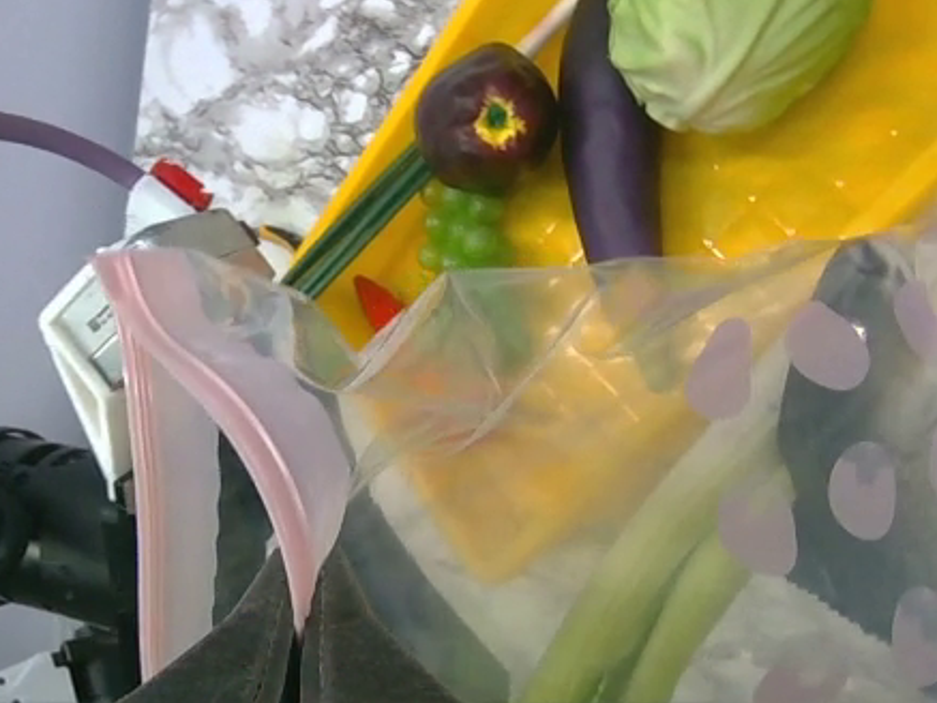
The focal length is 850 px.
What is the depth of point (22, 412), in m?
0.816
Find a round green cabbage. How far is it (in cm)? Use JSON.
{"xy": [734, 22], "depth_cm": 32.7}
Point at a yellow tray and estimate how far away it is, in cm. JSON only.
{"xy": [929, 86], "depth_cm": 34.8}
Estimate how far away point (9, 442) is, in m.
0.275
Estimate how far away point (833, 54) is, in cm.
34.4
